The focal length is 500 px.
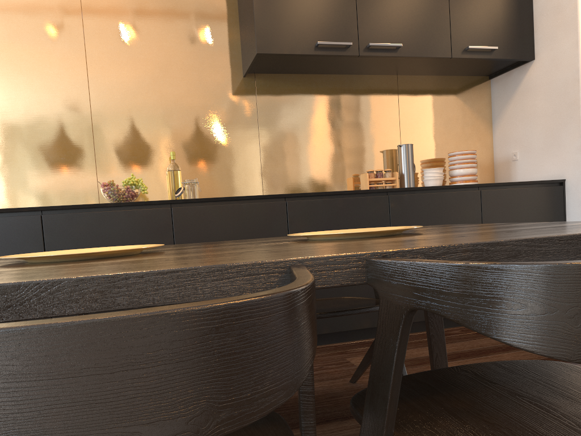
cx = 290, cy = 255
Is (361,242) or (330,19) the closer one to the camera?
(361,242)

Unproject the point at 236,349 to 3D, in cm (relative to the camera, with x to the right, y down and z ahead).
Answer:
(-4, 8, 40)

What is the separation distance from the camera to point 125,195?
2730 mm

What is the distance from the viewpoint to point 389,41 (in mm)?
3168

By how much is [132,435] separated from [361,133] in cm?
349

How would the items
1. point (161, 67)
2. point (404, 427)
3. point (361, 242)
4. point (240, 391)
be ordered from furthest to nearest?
point (161, 67) > point (361, 242) > point (404, 427) > point (240, 391)

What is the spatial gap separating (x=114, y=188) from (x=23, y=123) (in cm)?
90

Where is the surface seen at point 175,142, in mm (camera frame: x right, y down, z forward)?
(-763, -746, 3315)

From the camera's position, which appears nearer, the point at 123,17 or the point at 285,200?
the point at 285,200

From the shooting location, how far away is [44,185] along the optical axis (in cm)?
312

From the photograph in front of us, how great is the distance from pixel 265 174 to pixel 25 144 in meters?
1.51

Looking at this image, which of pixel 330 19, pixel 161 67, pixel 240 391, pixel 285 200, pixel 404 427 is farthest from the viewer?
pixel 161 67

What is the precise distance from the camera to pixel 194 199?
105 inches

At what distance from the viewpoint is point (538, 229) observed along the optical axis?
3.40 feet

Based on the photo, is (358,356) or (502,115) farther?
(502,115)

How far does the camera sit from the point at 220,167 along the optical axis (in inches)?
134

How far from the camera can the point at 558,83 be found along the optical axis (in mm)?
3278

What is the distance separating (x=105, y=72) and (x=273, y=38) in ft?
3.60

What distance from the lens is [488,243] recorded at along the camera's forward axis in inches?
30.3

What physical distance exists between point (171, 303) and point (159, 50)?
304cm

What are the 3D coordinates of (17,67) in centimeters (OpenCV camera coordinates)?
(-166, -114, 305)

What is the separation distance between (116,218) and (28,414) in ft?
7.71

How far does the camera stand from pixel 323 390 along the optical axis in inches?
84.6
